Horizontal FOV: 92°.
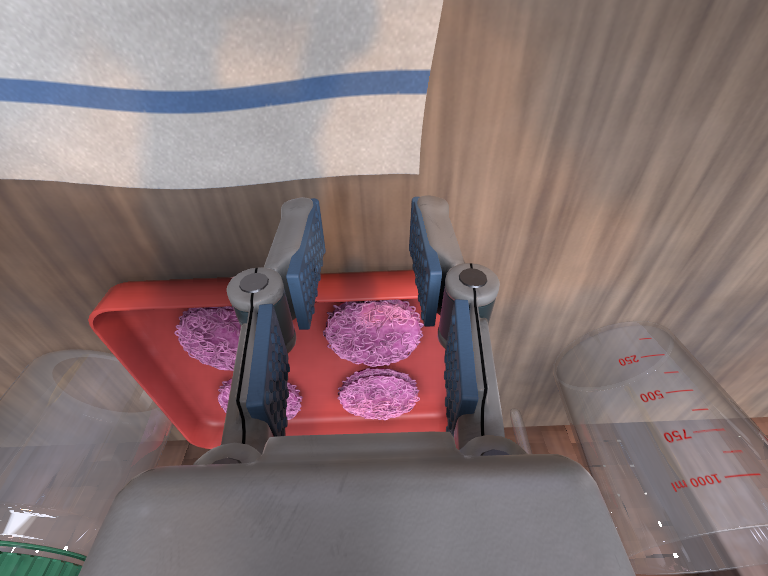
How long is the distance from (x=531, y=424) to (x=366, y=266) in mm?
290

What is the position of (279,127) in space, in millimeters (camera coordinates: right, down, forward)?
(-53, -81, 189)

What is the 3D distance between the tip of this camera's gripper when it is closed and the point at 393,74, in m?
0.094

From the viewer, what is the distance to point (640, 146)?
201 millimetres

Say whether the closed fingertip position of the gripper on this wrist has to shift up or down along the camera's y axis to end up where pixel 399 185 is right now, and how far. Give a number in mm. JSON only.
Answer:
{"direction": "up", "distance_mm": 44}

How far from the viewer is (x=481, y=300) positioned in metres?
0.099

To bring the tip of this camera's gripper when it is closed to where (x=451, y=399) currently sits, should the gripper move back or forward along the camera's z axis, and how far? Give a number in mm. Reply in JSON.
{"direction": "back", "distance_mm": 46}

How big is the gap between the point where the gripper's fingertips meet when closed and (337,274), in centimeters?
11.7

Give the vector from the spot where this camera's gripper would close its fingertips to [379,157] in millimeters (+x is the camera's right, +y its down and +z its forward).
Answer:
(4, -55, 64)

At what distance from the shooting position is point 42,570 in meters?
0.219

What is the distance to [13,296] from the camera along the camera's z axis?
263 mm

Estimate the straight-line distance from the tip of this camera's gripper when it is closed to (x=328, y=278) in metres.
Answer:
0.116

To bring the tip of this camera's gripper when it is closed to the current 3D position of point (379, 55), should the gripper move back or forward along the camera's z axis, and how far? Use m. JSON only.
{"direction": "forward", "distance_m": 0.033}

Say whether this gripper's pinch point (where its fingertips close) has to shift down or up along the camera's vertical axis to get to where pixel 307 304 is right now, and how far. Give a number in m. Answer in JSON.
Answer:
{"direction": "down", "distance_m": 0.020}

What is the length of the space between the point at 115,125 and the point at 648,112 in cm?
26.9

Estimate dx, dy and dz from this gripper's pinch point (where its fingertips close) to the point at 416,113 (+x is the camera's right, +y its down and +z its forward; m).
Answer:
(0.023, -0.071, 0.049)

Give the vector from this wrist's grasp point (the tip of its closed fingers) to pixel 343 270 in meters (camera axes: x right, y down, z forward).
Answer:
(-0.021, 0.003, 0.119)

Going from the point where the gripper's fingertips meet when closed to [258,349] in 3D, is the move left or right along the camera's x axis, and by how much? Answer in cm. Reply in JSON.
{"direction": "left", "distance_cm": 2.3}

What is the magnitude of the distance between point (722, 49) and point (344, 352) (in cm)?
27.3

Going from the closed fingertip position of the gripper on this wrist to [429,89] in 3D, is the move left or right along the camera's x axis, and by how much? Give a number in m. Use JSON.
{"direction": "right", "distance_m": 0.028}
